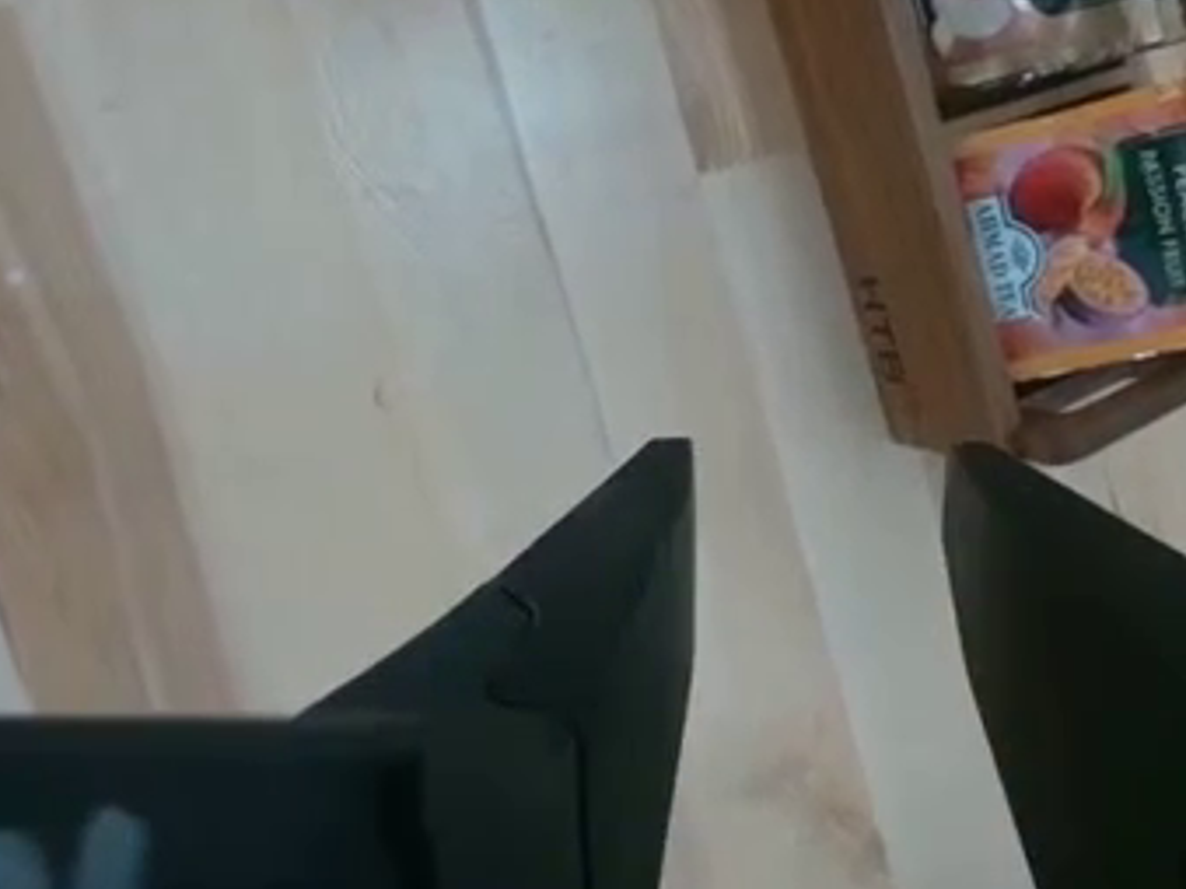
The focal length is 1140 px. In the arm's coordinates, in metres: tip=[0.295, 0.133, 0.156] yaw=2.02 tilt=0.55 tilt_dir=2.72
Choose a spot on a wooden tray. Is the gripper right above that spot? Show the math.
Wooden tray: pixel (956, 379)
Spot straight below the gripper: (448, 351)
Gap right in the picture ≈ 0.121 m
Gap up in the picture ≈ -0.009 m
Picture right, in the arm's axes = (cos(yaw), sin(yaw)) = (cos(2.02), sin(2.02)) = (-0.434, 0.901)
Picture up, in the arm's axes = (-sin(yaw), cos(yaw)) = (-0.901, -0.434)
Move = gap right × picture right + gap up × picture up = 0.121 × (-0.434, 0.901) + (-0.009) × (-0.901, -0.434) = (-0.044, 0.113) m
Goal = tip + move = (0.295, 0.133) + (-0.044, 0.113) = (0.251, 0.246) m
Length of the move = √((-0.044)² + 0.113²) = 0.121 m
Lined up (within 0.02 m)? 0.121 ≥ 0.02, so no
